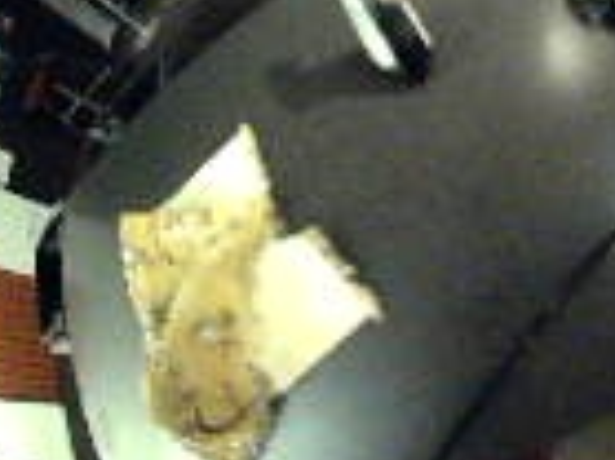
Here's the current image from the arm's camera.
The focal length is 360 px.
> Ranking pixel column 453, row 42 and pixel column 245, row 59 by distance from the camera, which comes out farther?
pixel column 245, row 59
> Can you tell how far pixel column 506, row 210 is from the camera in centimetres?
25.4
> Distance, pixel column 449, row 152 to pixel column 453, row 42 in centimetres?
11.8
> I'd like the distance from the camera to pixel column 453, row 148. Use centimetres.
28.7
